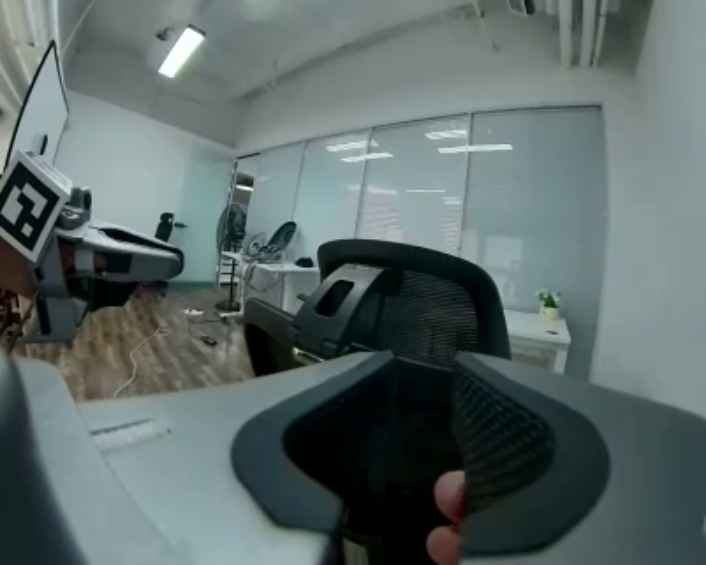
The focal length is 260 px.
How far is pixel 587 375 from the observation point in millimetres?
1380

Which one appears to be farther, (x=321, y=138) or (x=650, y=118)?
(x=321, y=138)

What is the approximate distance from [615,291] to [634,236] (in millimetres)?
390

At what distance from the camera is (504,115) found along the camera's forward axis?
1.593 metres

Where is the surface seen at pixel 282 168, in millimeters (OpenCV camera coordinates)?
(-1000, -1489, 3441)

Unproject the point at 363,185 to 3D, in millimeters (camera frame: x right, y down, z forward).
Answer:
(79, -949, 2540)

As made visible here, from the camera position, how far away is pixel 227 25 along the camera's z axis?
7.411 ft

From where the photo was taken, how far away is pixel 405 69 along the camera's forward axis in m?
2.146

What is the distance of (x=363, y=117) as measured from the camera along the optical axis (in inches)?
98.72

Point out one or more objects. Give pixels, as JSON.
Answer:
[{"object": "chair", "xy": [411, 282]}]

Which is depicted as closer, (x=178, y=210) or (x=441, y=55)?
(x=441, y=55)

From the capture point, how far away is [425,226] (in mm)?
2124

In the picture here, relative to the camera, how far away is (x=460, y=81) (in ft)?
5.857

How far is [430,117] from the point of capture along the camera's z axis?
6.587 ft

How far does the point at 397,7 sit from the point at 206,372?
352.7 cm

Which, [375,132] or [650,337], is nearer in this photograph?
[650,337]

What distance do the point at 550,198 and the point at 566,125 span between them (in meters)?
0.592

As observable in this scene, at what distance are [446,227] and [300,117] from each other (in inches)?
103.45
